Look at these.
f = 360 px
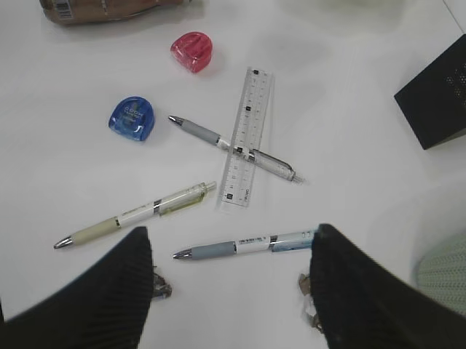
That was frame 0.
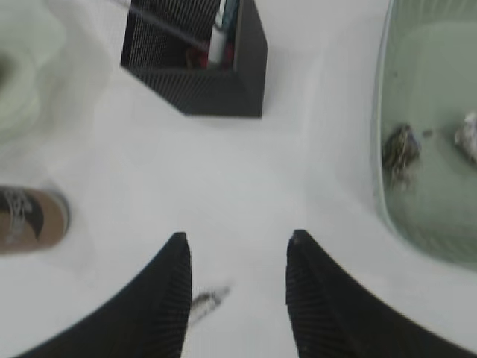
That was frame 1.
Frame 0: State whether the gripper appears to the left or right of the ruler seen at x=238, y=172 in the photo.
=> left
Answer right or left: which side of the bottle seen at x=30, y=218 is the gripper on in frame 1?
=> right
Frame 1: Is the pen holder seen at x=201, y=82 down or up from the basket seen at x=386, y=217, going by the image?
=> up
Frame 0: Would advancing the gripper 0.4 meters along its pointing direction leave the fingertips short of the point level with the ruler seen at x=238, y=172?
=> no
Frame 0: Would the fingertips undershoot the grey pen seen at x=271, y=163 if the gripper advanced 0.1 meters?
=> yes
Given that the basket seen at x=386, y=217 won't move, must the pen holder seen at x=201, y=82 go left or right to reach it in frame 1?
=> right
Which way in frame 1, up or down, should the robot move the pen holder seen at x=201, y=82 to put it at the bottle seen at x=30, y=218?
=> down
